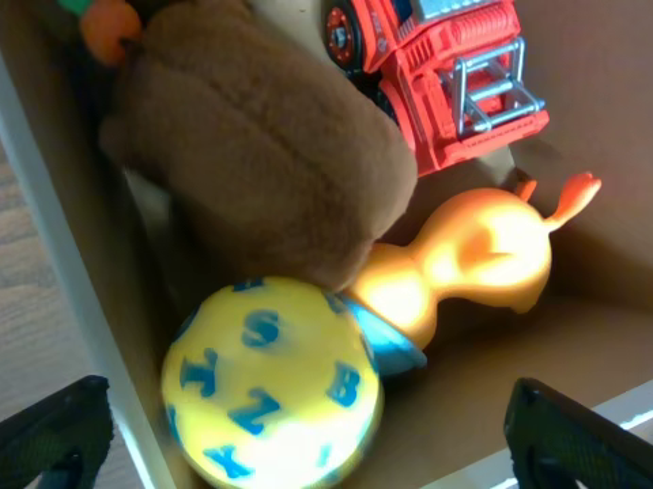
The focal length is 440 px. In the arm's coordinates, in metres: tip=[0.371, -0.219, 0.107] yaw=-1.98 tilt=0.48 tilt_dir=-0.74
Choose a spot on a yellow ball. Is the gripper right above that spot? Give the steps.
Yellow ball: at (274, 395)
Spot straight below the gripper: (285, 371)
Gap right in the picture ~ -0.003 m
Gap up in the picture ~ -0.006 m
Picture right, in the arm's axes = (cos(yaw), sin(yaw)) = (cos(-1.98), sin(-1.98)) = (-0.398, -0.917)
Picture up, in the arm's axes = (-sin(yaw), cos(yaw)) = (0.917, -0.398)
Move = gap right * picture right + gap up * picture up = -0.003 * (-0.398, -0.917) + (-0.006) * (0.917, -0.398) = (-0.004, 0.005) m
Target = tip + move = (0.371, -0.219) + (-0.004, 0.005) = (0.367, -0.214) m
Distance to move = sqrt((-0.004)**2 + 0.005**2) = 0.006 m
Lined up (within 0.02 m)? 0.006 < 0.02, so yes
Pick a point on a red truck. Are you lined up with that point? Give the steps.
Red truck: at (442, 46)
Spot straight below the gripper: (285, 371)
Gap right in the picture ~ 0.055 m
Gap up in the picture ~ 0.101 m
Picture right, in the arm's axes = (cos(yaw), sin(yaw)) = (cos(-1.98), sin(-1.98)) = (-0.398, -0.917)
Picture up, in the arm's axes = (-sin(yaw), cos(yaw)) = (0.917, -0.398)
Move = gap right * picture right + gap up * picture up = 0.055 * (-0.398, -0.917) + 0.101 * (0.917, -0.398) = (0.071, -0.091) m
Target = tip + move = (0.371, -0.219) + (0.071, -0.091) = (0.442, -0.310) m
Distance to move = sqrt(0.071**2 + (-0.091)**2) = 0.115 m
Lined up (within 0.02 m)? 0.115 >= 0.02, so no
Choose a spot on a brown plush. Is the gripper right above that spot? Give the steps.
Brown plush: at (240, 124)
Spot straight below the gripper: (285, 371)
Gap right in the picture ~ -0.012 m
Gap up in the picture ~ 0.068 m
Picture right, in the arm's axes = (cos(yaw), sin(yaw)) = (cos(-1.98), sin(-1.98)) = (-0.398, -0.917)
Picture up, in the arm's axes = (-sin(yaw), cos(yaw)) = (0.917, -0.398)
Move = gap right * picture right + gap up * picture up = -0.012 * (-0.398, -0.917) + 0.068 * (0.917, -0.398) = (0.067, -0.016) m
Target = tip + move = (0.371, -0.219) + (0.067, -0.016) = (0.438, -0.235) m
Distance to move = sqrt(0.067**2 + (-0.016)**2) = 0.069 m
Lined up (within 0.02 m)? 0.069 >= 0.02, so no
